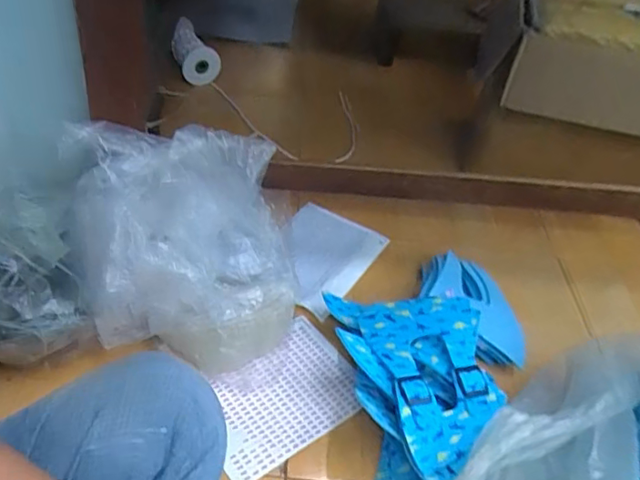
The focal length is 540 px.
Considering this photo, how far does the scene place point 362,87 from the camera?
4.506ft

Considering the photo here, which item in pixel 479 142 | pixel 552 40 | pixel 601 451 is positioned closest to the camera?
pixel 601 451

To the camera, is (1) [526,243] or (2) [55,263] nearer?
(2) [55,263]

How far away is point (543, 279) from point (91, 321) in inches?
26.11

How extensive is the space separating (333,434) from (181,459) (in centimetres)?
29.5

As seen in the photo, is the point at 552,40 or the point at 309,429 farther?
the point at 552,40

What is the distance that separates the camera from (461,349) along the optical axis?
61.5 cm

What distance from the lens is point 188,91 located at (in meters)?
1.135

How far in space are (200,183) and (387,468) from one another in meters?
0.371

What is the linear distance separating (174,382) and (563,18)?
2.597ft

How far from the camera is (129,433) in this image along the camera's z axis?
13.91 inches

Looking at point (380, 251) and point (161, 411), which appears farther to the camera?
point (380, 251)

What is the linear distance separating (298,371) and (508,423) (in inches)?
10.18

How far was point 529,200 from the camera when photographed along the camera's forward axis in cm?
73.1

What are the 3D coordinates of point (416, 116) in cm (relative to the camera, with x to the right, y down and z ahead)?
(22.7, -30.4, 142.3)

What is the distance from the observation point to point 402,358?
61.9cm

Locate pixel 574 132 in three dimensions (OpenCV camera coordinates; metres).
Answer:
(0.366, -0.157, 0.892)

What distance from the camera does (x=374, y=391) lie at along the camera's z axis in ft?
2.086

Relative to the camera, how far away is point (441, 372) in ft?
2.038

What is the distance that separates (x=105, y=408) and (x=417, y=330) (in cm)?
38.1

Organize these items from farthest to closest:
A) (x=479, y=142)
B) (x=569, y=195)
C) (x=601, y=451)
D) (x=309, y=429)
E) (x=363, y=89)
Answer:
(x=363, y=89), (x=479, y=142), (x=569, y=195), (x=309, y=429), (x=601, y=451)

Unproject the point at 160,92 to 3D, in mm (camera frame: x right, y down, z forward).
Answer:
(-326, -300, 1074)

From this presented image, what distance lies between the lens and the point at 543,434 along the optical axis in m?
0.514
